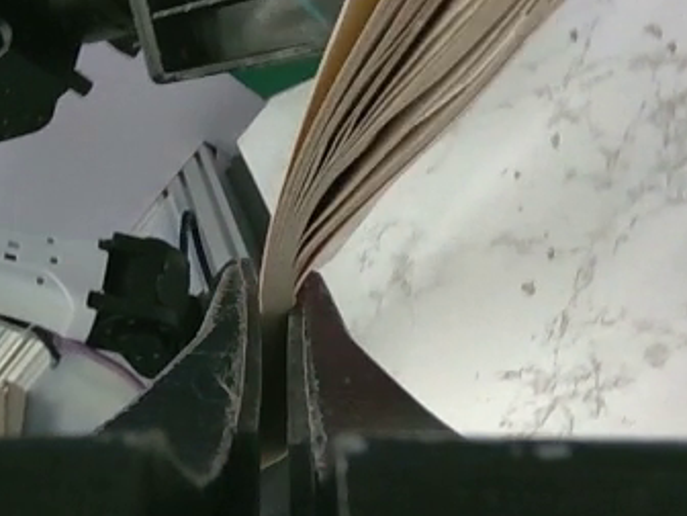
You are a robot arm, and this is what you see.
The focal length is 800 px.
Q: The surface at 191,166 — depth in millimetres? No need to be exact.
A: The photo places the surface at 191,166 at a depth of 895 millimeters.
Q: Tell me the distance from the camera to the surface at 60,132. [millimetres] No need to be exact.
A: Looking through the camera, the surface at 60,132 is about 833 millimeters away.
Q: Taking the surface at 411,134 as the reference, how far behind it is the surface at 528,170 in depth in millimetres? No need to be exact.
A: The distance from the camera to the surface at 528,170 minus the distance to the surface at 411,134 comes out to 415 millimeters.
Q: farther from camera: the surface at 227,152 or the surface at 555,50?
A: Between the surface at 227,152 and the surface at 555,50, the more distant from the lens is the surface at 227,152.
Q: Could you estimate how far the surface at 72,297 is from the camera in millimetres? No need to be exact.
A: From the viewpoint of this photo, the surface at 72,297 is 549 millimeters away.
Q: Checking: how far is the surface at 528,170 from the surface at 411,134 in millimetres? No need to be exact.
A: The vector from the surface at 528,170 to the surface at 411,134 has a length of 432 millimeters.
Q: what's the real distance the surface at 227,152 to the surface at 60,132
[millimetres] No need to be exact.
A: The surface at 227,152 and the surface at 60,132 sit about 181 millimeters from each other.
